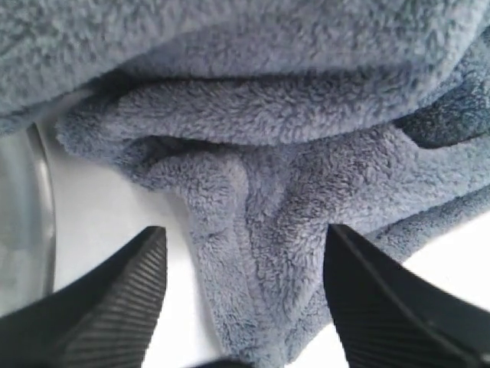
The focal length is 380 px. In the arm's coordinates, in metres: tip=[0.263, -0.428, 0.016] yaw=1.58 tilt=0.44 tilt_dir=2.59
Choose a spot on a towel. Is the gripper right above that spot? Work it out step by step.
Towel: pixel (260, 229)
Going straight down, the gripper lands at: (228, 247)
Error right in the image ≈ 0.013 m
Error up in the image ≈ 0.007 m
Image right, in the arm's axes = (cos(yaw), sin(yaw)) = (cos(1.58), sin(1.58)) = (-0.009, 1.000)
Image up, in the arm's axes = (-sin(yaw), cos(yaw)) = (-1.000, -0.009)
Move = error right · image right + error up · image up = 0.013 · (-0.009, 1.000) + 0.007 · (-1.000, -0.009) = (-0.007, 0.013) m
Goal = tip + move = (0.263, -0.428) + (-0.007, 0.013) = (0.256, -0.415) m
Length of the move = √((-0.007)² + 0.013²) = 0.015 m
Lined up (within 0.02 m)? 0.015 < 0.02, so yes
